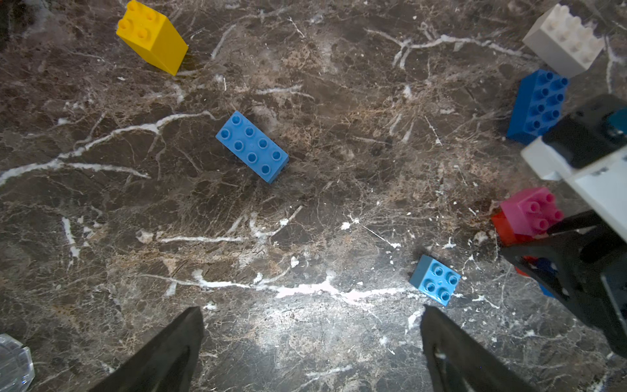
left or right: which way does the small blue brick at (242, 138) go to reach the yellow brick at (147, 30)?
Left.

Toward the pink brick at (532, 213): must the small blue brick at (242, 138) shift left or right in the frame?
Right.

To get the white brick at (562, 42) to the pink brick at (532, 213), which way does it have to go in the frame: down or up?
Down.

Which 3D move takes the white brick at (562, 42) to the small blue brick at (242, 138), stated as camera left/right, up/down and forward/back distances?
32.0 centimeters left / 9.5 centimeters down / 1.6 centimeters back.

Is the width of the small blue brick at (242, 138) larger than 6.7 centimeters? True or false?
False.

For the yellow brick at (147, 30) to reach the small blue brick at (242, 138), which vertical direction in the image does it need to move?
Down.

